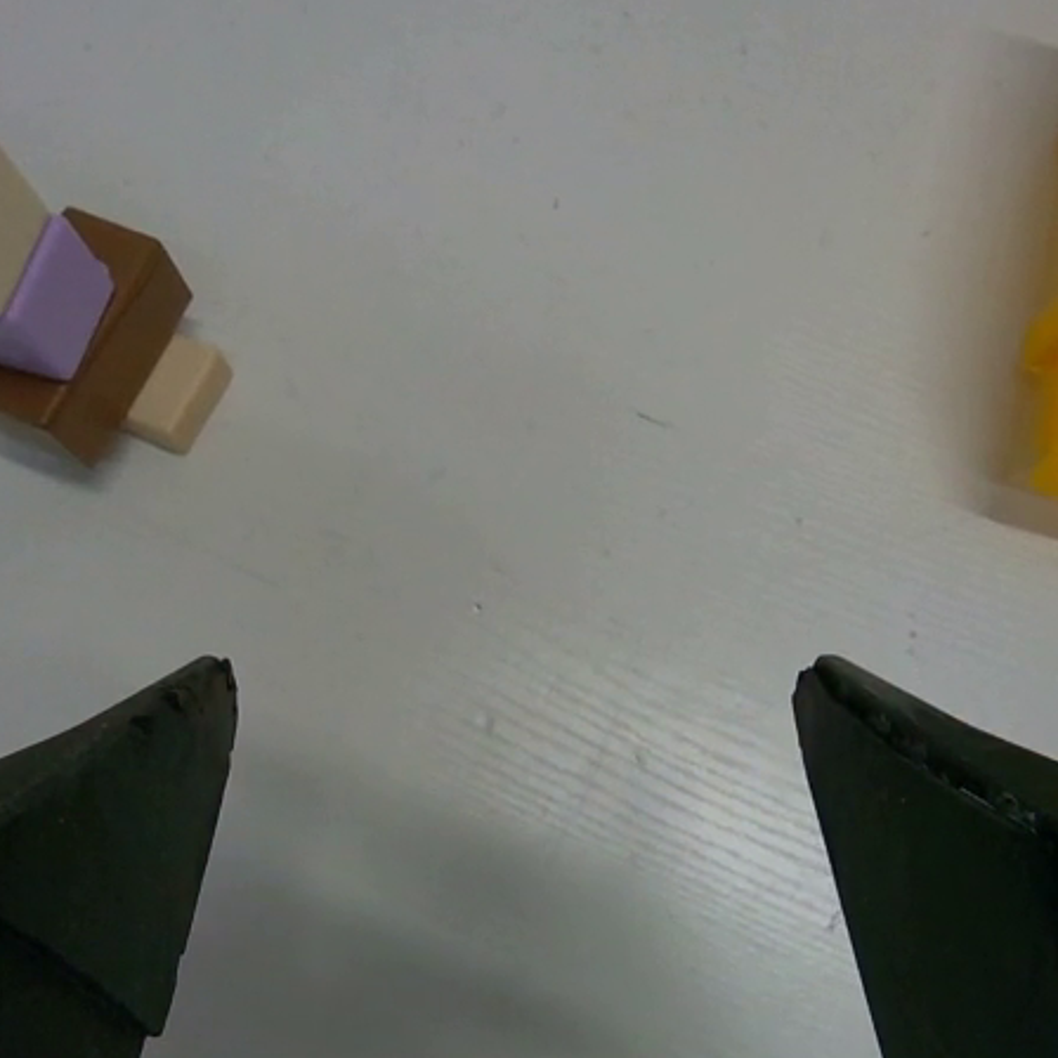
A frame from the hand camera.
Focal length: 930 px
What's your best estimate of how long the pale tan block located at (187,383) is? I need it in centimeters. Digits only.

3.2

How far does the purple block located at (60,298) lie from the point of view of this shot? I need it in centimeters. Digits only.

21.5

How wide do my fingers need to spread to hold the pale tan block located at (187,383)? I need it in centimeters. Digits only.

1.9

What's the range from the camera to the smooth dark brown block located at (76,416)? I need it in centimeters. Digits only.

23.6

